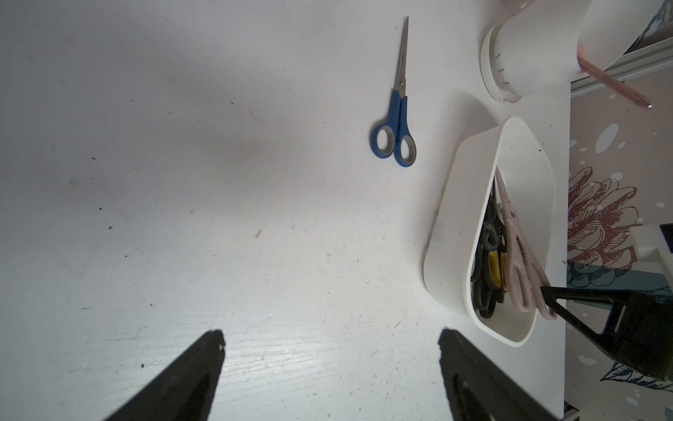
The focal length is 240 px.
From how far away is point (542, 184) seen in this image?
0.338 meters

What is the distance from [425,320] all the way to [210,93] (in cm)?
31.9

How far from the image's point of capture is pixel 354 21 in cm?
25.2

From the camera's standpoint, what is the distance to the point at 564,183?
1.716ft

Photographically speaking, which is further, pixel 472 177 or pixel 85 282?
pixel 472 177

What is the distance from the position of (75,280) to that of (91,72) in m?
0.122

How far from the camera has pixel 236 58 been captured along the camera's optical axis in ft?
0.631

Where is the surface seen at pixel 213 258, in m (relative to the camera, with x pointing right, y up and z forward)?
(-0.091, -0.038, 0.181)

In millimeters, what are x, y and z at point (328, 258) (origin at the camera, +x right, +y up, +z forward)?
(-4, -48, 228)

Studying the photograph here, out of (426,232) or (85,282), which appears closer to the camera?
(85,282)

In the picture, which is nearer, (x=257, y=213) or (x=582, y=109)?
(x=257, y=213)

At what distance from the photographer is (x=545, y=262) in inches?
12.03

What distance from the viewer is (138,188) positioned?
0.160 m

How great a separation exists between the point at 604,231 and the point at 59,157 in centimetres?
87.6

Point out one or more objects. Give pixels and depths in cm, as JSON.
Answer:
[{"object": "blue scissors", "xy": [397, 120], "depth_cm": 26.8}, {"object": "white domed container", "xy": [539, 55], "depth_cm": 30.7}, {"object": "box", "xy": [455, 218], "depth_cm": 27.4}]

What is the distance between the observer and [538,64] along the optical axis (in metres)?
0.314

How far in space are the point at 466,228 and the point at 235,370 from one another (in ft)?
0.819

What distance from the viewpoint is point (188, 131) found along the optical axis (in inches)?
6.86
